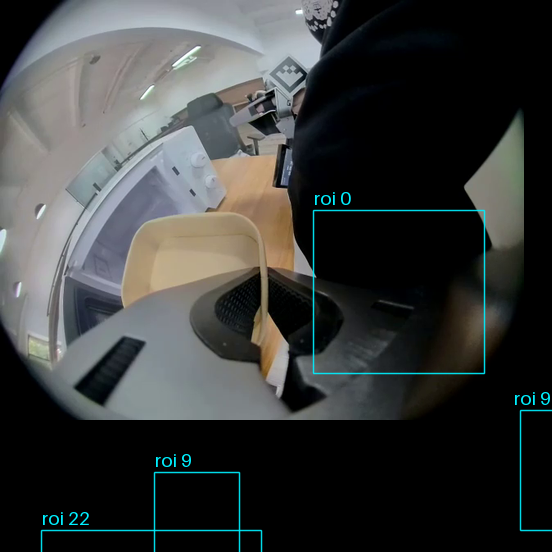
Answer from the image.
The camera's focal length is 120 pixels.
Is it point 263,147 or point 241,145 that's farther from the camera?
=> point 263,147
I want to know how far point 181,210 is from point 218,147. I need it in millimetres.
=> 1076 mm
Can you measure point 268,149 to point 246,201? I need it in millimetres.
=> 2144 mm
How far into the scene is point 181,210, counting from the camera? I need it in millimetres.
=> 352 mm
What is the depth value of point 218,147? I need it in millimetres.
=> 1192 mm
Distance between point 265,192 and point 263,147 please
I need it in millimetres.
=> 2225 mm
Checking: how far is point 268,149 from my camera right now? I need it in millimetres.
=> 2246 mm
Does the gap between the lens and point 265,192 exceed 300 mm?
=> yes
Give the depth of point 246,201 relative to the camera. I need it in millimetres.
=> 403 mm
